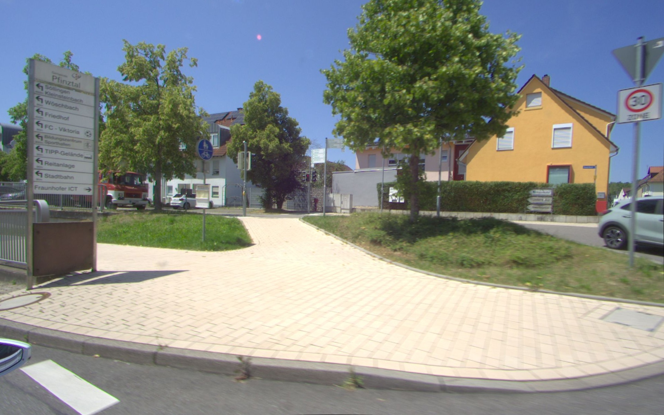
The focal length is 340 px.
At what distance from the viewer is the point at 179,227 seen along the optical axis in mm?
12999

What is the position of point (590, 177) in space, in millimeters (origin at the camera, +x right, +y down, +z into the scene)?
(17053, -2326, 22399)

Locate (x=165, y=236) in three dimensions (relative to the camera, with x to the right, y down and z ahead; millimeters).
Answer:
(-5320, 695, 10828)

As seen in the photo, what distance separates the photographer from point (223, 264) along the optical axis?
7403 millimetres

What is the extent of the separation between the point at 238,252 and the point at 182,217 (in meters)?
7.41

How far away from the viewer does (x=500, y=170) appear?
25.5 m

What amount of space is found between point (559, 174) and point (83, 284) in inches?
1051

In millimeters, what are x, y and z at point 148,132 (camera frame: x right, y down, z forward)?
(-8495, -3599, 15681)

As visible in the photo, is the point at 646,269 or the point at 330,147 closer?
the point at 646,269

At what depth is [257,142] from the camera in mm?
24725

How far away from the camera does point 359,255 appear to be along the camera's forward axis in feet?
28.3

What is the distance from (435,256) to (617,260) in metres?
3.68

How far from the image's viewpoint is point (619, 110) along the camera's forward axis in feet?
20.2

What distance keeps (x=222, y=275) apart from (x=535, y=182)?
2451 cm

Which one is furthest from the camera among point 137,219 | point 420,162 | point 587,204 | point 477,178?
point 477,178

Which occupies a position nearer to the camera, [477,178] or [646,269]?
[646,269]

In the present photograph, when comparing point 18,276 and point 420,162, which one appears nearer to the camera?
point 18,276

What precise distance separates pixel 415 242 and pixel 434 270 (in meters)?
2.30

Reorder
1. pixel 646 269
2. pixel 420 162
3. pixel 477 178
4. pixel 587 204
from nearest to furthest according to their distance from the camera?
pixel 646 269
pixel 420 162
pixel 587 204
pixel 477 178

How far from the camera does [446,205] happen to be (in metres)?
22.7

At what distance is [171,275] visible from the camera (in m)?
6.37

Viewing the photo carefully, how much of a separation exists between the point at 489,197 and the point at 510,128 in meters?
12.6

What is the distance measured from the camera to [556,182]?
76.7ft
